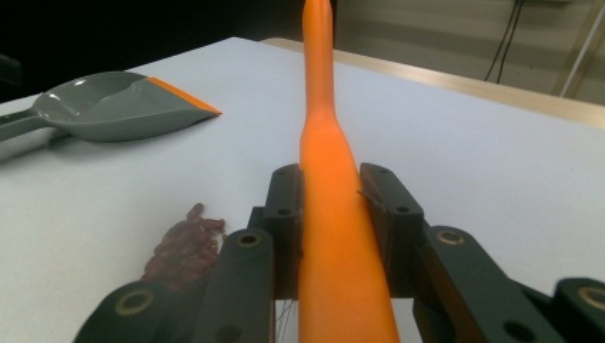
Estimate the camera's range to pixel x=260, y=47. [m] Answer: 0.540 m
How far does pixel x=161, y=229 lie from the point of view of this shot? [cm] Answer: 21.1 cm
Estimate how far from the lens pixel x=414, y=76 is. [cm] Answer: 44.4 cm
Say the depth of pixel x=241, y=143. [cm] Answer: 29.3 cm
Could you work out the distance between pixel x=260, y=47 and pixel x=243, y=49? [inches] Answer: 1.2 in
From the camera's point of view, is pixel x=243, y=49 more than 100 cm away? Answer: Nope
